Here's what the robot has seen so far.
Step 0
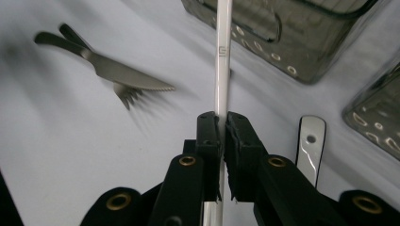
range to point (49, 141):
21.5 cm
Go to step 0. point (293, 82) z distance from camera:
16.3 cm
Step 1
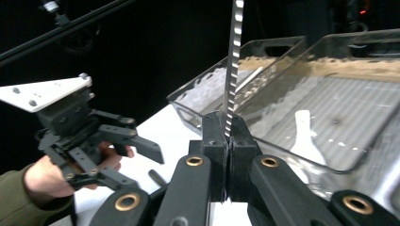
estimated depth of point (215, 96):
49.1 cm
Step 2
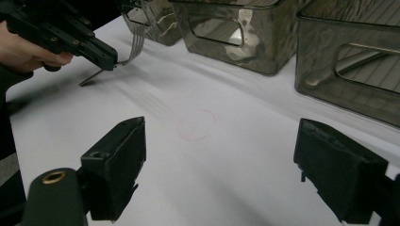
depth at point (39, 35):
23.9 cm
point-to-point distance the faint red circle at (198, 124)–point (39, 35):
21.6 cm
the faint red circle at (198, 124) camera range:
20.8 cm
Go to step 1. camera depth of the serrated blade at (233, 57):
7.6 cm
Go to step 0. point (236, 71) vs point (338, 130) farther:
point (236, 71)
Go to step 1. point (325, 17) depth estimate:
114.3 cm
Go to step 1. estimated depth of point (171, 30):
119.9 cm
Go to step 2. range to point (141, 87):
28.3 cm
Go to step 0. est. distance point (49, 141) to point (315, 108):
25.5 cm
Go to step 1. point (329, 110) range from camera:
31.2 cm
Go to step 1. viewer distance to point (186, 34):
125.1 cm
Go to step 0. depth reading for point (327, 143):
14.4 cm
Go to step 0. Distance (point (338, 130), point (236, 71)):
8.9 cm
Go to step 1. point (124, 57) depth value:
110.8 cm
